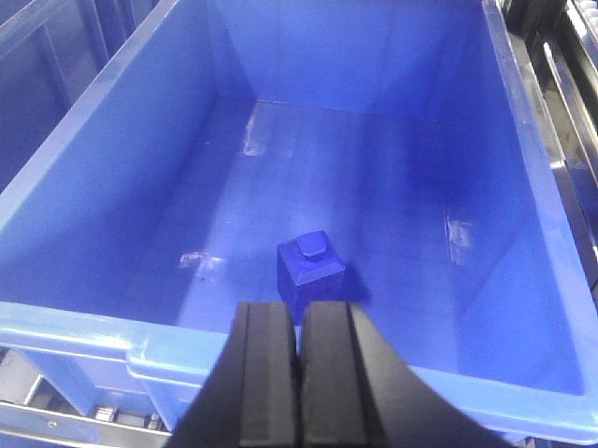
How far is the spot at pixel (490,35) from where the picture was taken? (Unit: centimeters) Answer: Looks like 46.5 centimeters.
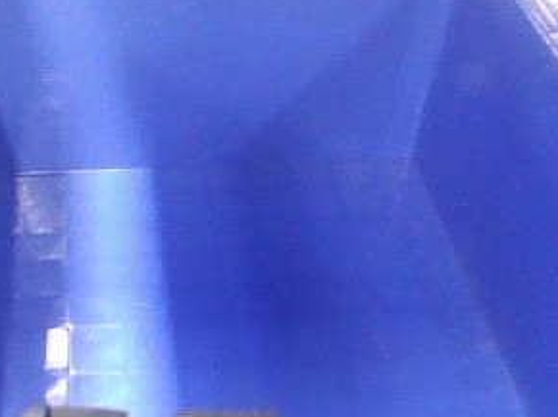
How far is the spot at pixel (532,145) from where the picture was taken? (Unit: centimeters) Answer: Looks like 53.4 centimeters.
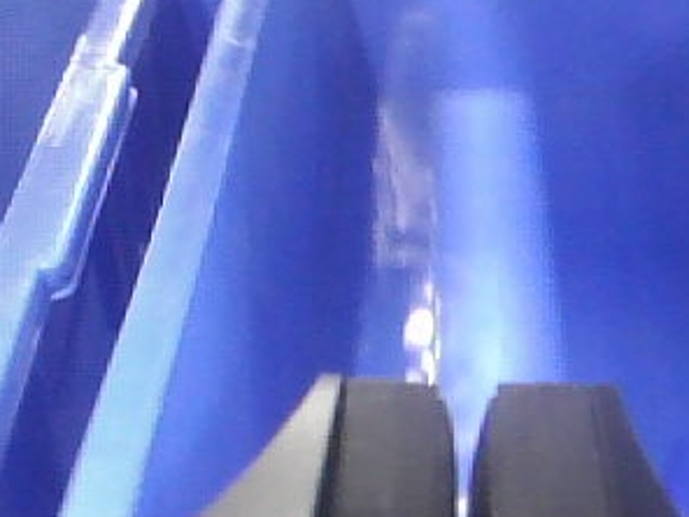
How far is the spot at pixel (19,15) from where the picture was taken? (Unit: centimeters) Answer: Looks like 55.3 centimeters.
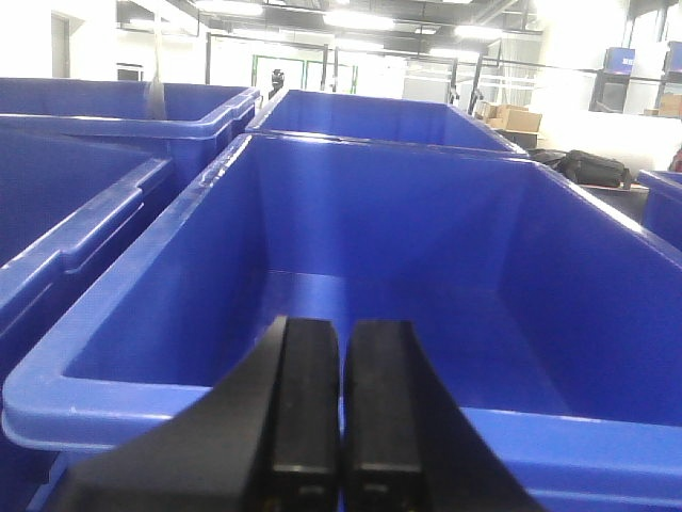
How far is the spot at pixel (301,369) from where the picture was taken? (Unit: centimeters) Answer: Looks like 9.8 centimeters.
